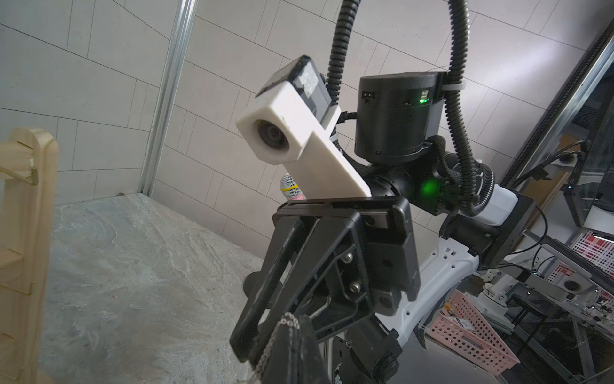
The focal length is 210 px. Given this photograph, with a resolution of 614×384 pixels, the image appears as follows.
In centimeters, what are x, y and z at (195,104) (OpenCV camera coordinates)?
(-32.4, -28.5, 67.7)

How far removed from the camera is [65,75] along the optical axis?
446 mm

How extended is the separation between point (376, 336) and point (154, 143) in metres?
0.796

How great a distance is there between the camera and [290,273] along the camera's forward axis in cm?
11.9

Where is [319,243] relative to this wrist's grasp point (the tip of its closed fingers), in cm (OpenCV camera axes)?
(1.2, -2.7, 3.0)

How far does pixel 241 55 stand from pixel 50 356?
0.700m

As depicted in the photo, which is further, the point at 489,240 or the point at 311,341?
the point at 489,240

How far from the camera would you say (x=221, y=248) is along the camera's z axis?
0.627 m

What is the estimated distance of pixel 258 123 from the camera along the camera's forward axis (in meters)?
0.109

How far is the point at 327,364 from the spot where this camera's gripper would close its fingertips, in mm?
418

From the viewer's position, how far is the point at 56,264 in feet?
1.252

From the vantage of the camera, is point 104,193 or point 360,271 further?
point 104,193

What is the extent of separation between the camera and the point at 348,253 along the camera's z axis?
0.130m

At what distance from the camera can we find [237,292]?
1.652 feet

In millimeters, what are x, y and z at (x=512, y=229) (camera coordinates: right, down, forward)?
(318, 39, 317)

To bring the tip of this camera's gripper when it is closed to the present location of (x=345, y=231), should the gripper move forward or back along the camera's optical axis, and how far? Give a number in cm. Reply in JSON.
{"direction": "forward", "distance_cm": 3.0}

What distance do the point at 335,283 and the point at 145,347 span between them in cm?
35.7

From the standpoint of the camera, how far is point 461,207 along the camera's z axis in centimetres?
21.2

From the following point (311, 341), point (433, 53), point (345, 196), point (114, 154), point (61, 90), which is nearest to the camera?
point (311, 341)

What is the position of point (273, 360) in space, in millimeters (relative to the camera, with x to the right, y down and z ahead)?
(-8, 47, 67)

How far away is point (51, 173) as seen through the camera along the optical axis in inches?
6.64

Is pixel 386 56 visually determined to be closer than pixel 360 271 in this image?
No

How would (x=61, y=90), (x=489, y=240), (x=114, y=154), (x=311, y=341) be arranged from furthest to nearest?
1. (x=114, y=154)
2. (x=61, y=90)
3. (x=489, y=240)
4. (x=311, y=341)

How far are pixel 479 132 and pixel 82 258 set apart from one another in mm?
948

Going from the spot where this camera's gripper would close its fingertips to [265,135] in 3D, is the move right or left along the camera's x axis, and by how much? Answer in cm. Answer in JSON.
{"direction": "left", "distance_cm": 1.8}

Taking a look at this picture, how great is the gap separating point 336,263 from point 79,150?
70.3 centimetres

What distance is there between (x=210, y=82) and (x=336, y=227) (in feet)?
2.291
